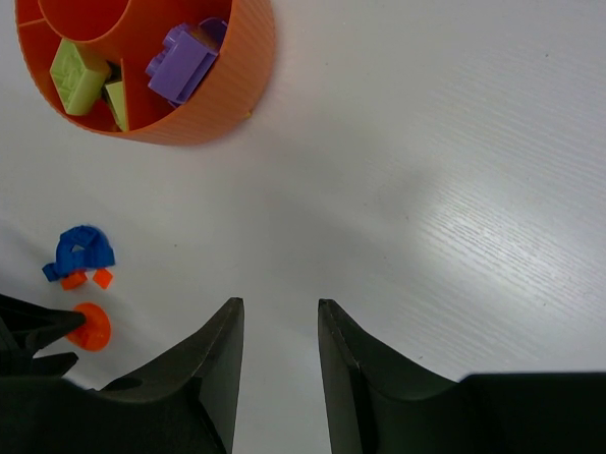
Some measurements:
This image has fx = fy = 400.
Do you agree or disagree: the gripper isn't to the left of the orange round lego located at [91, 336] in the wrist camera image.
agree
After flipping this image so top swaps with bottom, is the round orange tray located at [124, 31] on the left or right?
left
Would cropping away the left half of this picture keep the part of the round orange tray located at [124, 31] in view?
no
